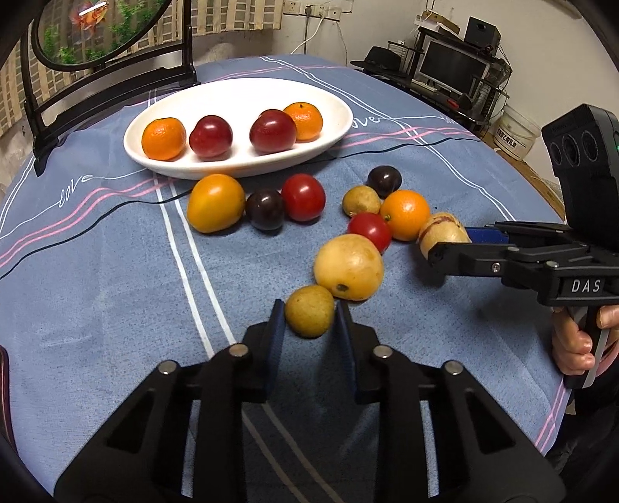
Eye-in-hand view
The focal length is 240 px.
Please identify which of the orange tomato and the small yellow-green fruit at pixel x=310, y=316 is nearest the camera.
The small yellow-green fruit is nearer the lens.
Please identify which of the dark plum and the white oval dish is nearest the camera.
The dark plum is nearer the lens.
I want to know how far the larger yellow fruit at pixel x=348, y=266 is from the camera. [cm]
It's about 12 cm away.
is the dark plum thinner than 5 cm across
Yes.
